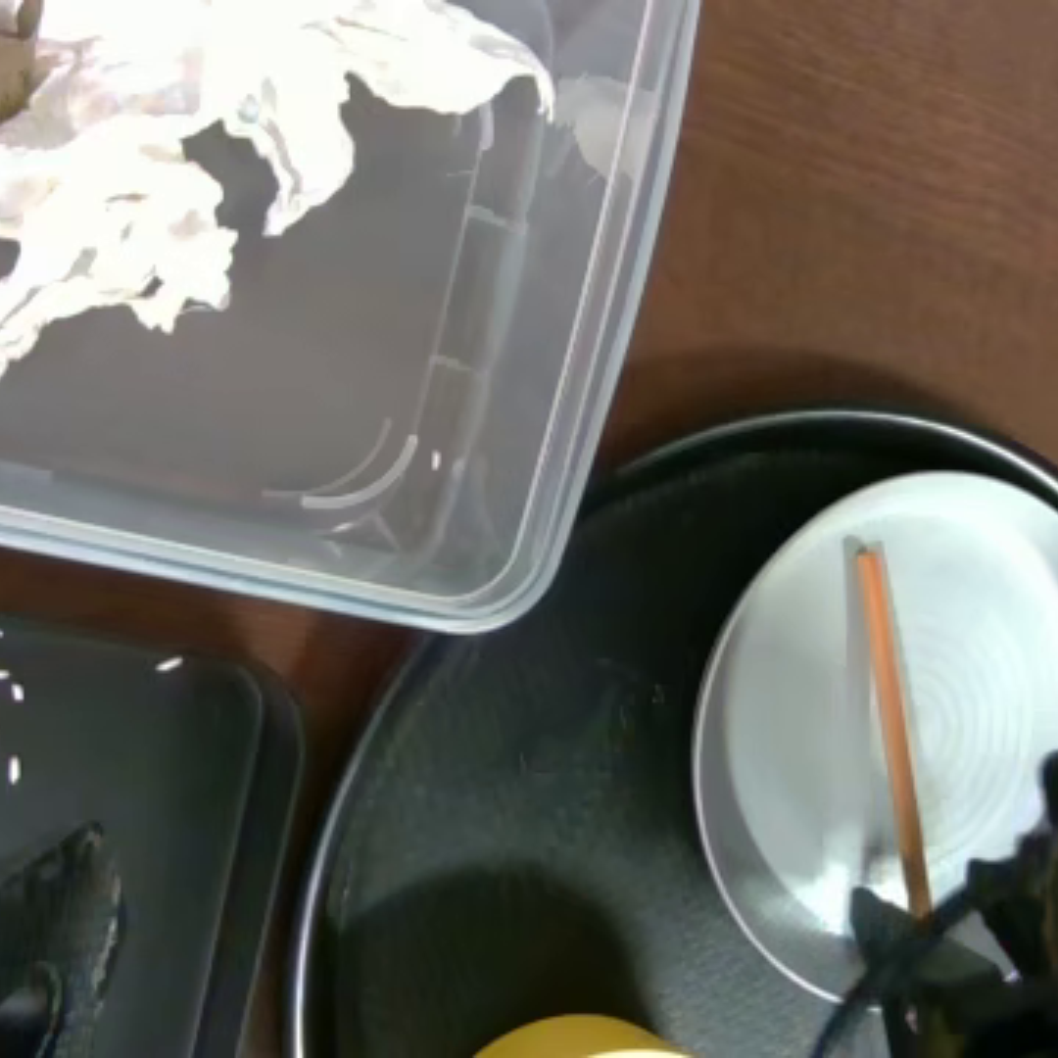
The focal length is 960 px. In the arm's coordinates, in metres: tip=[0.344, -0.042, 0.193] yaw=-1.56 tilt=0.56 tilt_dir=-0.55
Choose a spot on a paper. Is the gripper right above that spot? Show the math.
Paper: at (80, 186)
Where the gripper would land: (373, 646)
Offset right in the image ~ -0.075 m
Offset up in the image ~ 0.117 m
Image right, in the arm's axes = (cos(yaw), sin(yaw)) = (cos(-1.56), sin(-1.56)) = (0.011, -1.000)
Image up, in the arm's axes = (-sin(yaw), cos(yaw)) = (1.000, 0.011)
Move = offset right * image right + offset up * image up = -0.075 * (0.011, -1.000) + 0.117 * (1.000, 0.011) = (0.116, 0.076) m
Goal = tip + move = (0.344, -0.042) + (0.116, 0.076) = (0.460, 0.034) m
Length of the move = sqrt(0.116**2 + 0.076**2) = 0.139 m
Lined up (within 0.02 m)? 0.139 >= 0.02, so no
